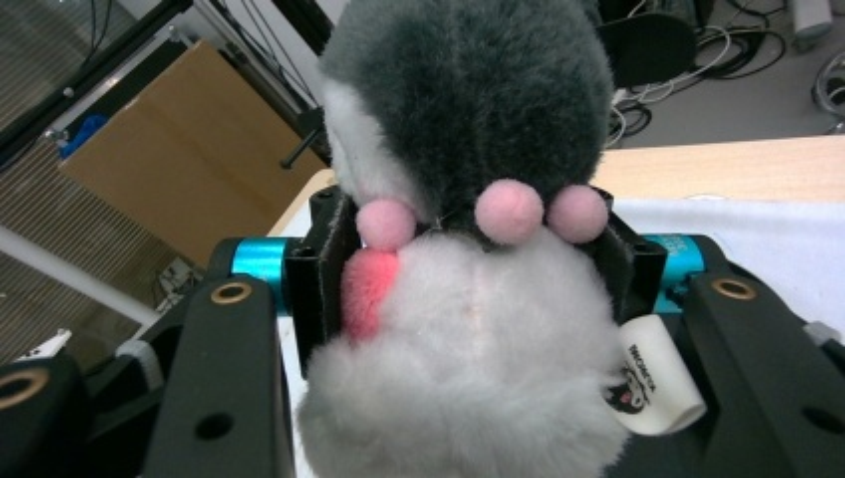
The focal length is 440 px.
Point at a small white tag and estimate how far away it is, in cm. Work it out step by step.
Position in the image: (656, 403)
Edges: (622, 338), (671, 431)
Size in pixels = sqrt((671 - 622)**2 + (431 - 338)**2) = 105 px
Physical size ~ 1.7 cm
Depth = focal length * physical size / size in pixels = 440 * 1.7 / 105 = 7.1 cm
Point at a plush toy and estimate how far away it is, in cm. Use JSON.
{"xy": [461, 375], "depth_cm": 7.5}
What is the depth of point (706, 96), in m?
1.232
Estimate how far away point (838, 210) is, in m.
0.248
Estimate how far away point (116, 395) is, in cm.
6.6
